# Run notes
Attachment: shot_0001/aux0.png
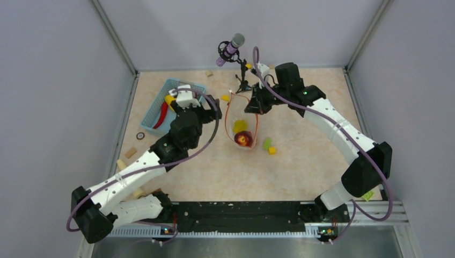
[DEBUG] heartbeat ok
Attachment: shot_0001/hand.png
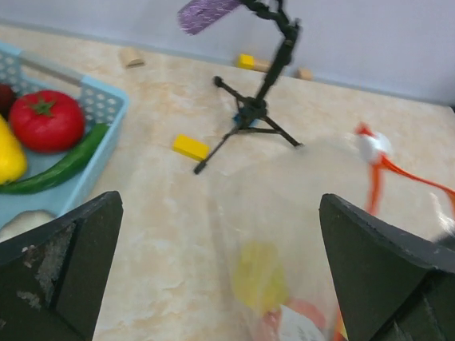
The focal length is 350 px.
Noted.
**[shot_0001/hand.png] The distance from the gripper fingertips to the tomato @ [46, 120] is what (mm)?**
323

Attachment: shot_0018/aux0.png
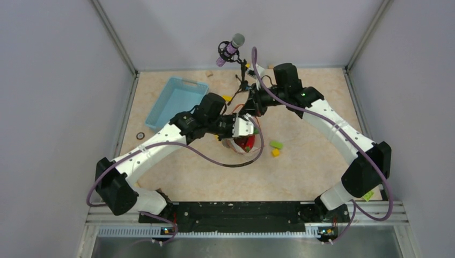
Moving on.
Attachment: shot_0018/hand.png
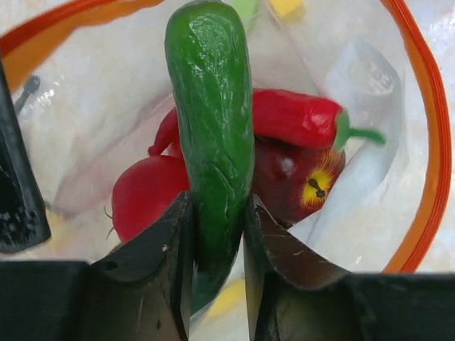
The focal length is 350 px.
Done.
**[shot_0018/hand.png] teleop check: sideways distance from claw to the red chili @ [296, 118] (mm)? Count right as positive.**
+37

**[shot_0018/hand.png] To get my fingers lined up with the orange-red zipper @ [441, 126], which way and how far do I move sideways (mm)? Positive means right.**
+186

